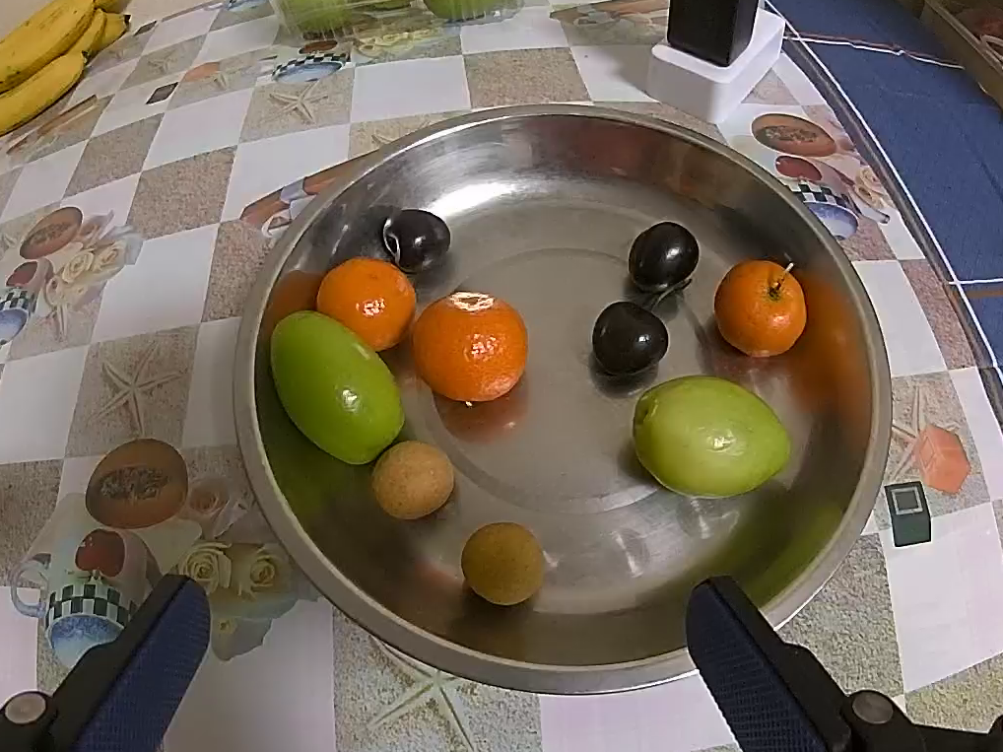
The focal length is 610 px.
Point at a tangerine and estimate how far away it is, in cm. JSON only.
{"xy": [471, 337], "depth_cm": 19.7}
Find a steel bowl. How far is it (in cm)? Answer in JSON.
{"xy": [547, 195], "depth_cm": 25.9}
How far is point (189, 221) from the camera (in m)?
0.29
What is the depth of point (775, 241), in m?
0.22
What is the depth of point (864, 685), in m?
0.16
